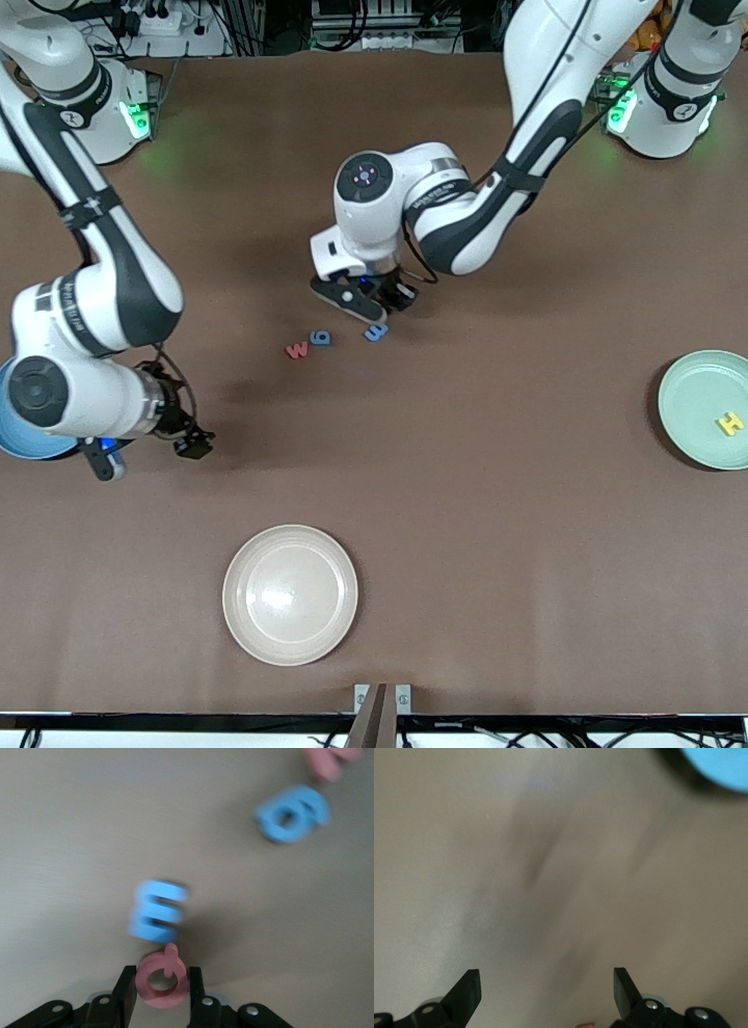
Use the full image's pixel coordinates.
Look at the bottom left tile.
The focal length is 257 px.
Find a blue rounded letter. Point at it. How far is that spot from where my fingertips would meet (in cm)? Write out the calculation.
Where the fingertips would meet: pixel (162, 989), depth ≈ 16.4 cm
Blue rounded letter: pixel (289, 814), depth ≈ 14.2 cm
Ahead = object depth - fingertip depth = 14.2 - 16.4 = -2.2 cm
Right of the fingertips ≈ 7.3 cm
Down from the fingertips ≈ -10.6 cm
Straight-line distance = √(ahead² + right² + down²) = √((-2.2)² + 7.3² + (-10.6)²) = 13.1 cm
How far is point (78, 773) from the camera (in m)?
0.148
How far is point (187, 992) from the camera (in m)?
0.145
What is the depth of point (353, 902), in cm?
15.2
